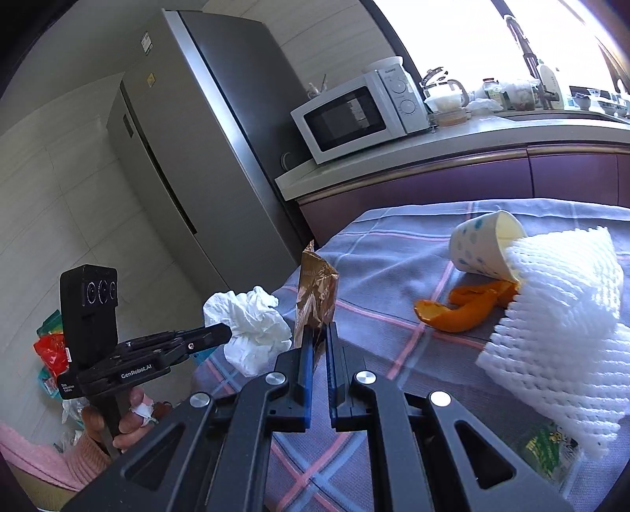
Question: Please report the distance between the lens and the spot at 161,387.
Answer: Around 117.2 centimeters.

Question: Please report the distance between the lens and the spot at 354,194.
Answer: Around 67.2 centimeters.

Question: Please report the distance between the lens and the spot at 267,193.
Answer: Around 75.4 centimeters.

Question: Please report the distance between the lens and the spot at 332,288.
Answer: Around 12.9 centimeters.

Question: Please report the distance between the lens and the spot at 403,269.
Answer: Around 27.7 centimeters.

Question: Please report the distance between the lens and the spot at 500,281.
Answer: Around 17.0 centimeters.

